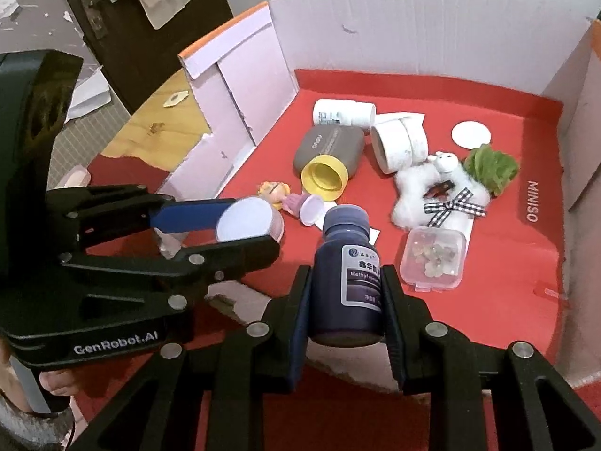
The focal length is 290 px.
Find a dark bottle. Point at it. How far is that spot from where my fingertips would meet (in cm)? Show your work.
Where the fingertips would meet: at (347, 280), depth ≈ 12.9 cm
Dark bottle: at (345, 293), depth ≈ 9.6 cm
Ahead = object depth - fingertip depth = 9.6 - 12.9 = -3.3 cm
Right of the fingertips ≈ -0.1 cm
Down from the fingertips ≈ -0.4 cm
Distance = sqrt(ahead^2 + right^2 + down^2) = sqrt((-3.3)^2 + (-0.1)^2 + (-0.4)^2) = 3.3 cm
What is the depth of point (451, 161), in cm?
17.9
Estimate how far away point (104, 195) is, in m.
0.13
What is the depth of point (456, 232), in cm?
14.9
